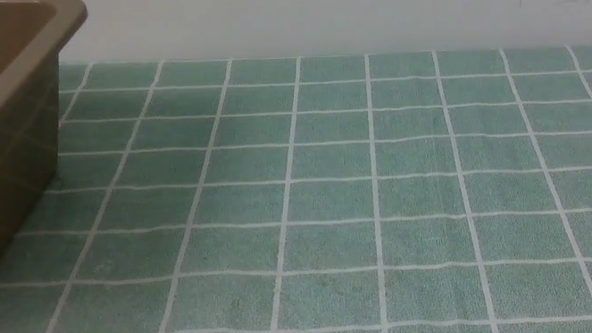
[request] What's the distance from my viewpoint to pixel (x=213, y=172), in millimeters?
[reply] 473 mm or so.
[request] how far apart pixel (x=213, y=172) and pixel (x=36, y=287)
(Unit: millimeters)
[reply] Roughly 118 mm.
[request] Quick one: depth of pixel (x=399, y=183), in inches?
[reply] Estimated at 17.6 in.
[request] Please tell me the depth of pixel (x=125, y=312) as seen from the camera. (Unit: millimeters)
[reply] I'd say 377 mm.
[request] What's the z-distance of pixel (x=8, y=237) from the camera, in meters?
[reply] I'd estimate 0.427 m.
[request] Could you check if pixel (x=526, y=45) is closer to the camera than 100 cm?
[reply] yes
